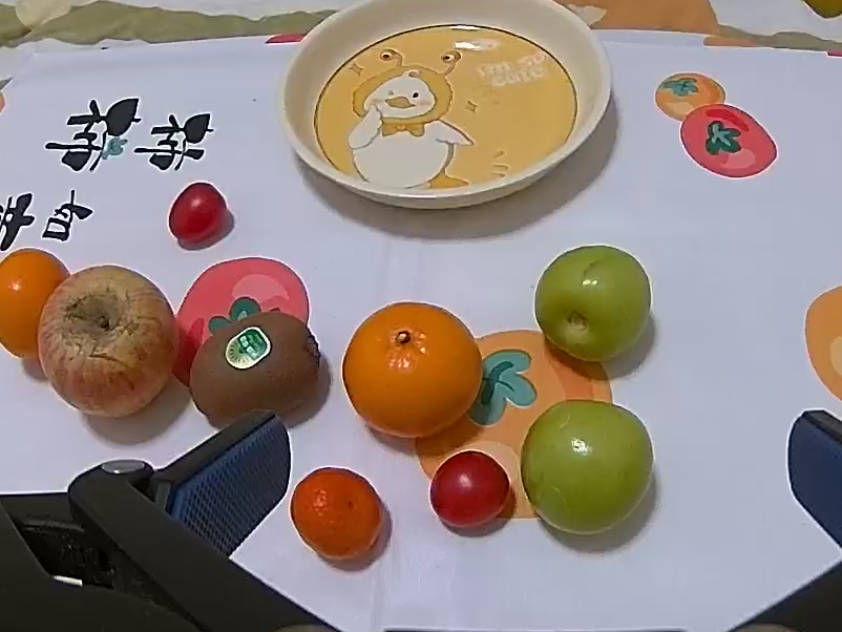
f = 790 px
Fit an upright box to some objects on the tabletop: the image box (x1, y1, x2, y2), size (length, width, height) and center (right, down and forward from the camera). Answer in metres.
- orange fruit: [290, 468, 384, 561]; [0.035, 0.034, 0.031]; [-0.035, 0.086, 0.326] m
- green apple: [521, 400, 653, 534]; [0.050, 0.047, 0.044]; [0.066, 0.068, 0.316] m
- small red fruit: [429, 449, 510, 529]; [0.032, 0.028, 0.024]; [0.019, 0.077, 0.329] m
- red yellow apple: [37, 266, 177, 418]; [0.065, 0.061, 0.061]; [-0.146, 0.024, 0.362] m
- orange fruit: [342, 302, 482, 438]; [0.056, 0.050, 0.047]; [-0.002, 0.031, 0.347] m
- brown kiwi: [189, 310, 321, 428]; [0.064, 0.040, 0.038]; [-0.077, 0.030, 0.363] m
- green apple: [534, 246, 651, 361]; [0.047, 0.045, 0.047]; [0.079, 0.000, 0.357] m
- small red fruit: [168, 182, 227, 246]; [0.031, 0.024, 0.023]; [-0.128, -0.052, 0.431] m

